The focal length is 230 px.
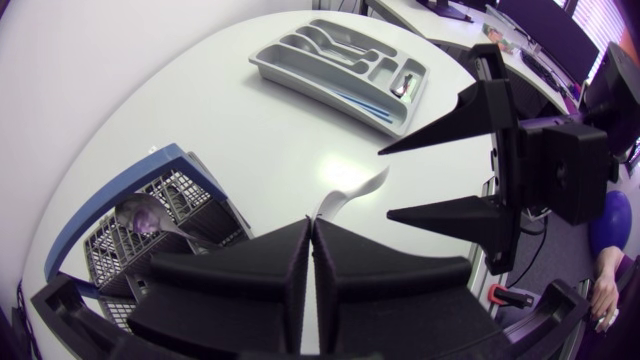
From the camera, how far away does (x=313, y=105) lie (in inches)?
17.67

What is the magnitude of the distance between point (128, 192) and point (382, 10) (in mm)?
1231

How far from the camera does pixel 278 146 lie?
39.6cm

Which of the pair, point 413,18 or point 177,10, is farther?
point 413,18

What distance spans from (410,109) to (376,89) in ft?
0.260

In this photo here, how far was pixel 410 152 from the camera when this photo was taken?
39.6 centimetres

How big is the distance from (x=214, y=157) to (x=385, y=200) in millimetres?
303

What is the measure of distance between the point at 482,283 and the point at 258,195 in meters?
0.386

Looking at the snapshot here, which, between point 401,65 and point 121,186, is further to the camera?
point 401,65

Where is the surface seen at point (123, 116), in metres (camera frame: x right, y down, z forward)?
(-0.497, -0.123, 0.440)

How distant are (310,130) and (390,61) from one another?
28.0 centimetres

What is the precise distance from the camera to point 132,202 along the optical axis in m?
0.149

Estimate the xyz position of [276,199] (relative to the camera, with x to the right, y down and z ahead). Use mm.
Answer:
(-53, 57, 345)

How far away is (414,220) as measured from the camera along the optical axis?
0.429 ft

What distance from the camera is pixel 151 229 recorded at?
6.72 inches

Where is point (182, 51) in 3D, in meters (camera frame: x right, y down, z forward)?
(-0.421, -0.366, 0.592)

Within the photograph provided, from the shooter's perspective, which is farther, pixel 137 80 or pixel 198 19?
pixel 198 19

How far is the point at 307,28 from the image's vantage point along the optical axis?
53.5 centimetres

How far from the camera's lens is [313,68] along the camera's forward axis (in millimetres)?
475

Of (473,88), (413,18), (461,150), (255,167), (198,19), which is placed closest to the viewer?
(473,88)

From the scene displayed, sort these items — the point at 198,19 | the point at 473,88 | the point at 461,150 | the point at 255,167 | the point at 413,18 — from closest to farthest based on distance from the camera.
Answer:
1. the point at 473,88
2. the point at 255,167
3. the point at 461,150
4. the point at 198,19
5. the point at 413,18

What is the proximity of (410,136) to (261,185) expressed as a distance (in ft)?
0.895

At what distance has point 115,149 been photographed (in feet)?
1.271
